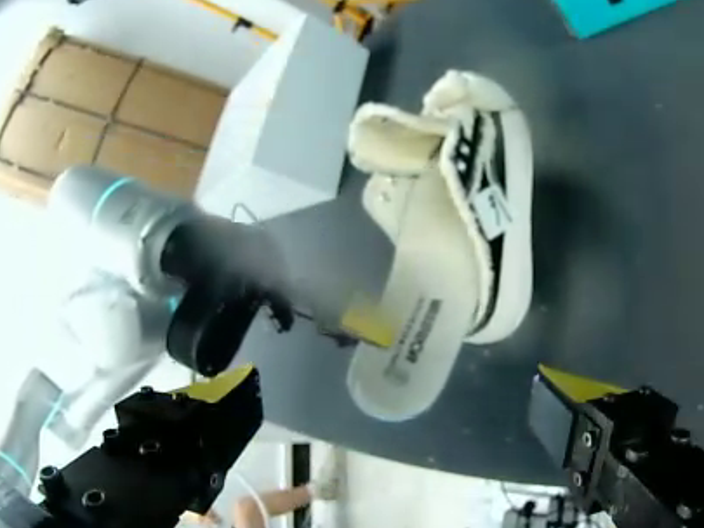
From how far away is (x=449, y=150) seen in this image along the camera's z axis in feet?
0.77

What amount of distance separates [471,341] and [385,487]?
1305mm

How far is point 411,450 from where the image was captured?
327 mm

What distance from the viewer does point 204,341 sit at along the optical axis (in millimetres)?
238

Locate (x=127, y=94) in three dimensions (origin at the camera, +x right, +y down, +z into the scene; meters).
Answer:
(-1.064, -0.749, 1.338)

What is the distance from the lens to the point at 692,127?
167mm

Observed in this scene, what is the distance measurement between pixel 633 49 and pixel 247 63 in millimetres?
2072

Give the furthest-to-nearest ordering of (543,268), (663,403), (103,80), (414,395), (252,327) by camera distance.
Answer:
(103,80), (252,327), (543,268), (414,395), (663,403)

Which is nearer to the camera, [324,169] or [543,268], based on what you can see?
[543,268]

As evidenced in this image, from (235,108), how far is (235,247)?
54.2 cm

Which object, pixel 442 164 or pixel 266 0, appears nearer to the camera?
pixel 442 164

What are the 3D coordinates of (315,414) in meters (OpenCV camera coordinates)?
(-0.053, 0.203, 0.470)

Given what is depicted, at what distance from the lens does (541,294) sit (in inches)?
10.16

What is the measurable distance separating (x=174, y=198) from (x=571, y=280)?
1.090 ft

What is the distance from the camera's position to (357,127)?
277mm

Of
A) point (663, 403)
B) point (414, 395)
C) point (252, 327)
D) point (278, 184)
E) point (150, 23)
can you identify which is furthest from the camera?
point (150, 23)

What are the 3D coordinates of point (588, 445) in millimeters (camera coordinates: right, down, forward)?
(51, 42, 62)

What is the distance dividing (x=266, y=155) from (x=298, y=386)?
0.33m

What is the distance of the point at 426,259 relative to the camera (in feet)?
0.90

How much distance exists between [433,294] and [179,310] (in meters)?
0.18

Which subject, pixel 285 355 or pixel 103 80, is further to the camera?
pixel 103 80

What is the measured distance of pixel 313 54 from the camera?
0.52m

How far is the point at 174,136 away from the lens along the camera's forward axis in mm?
1457
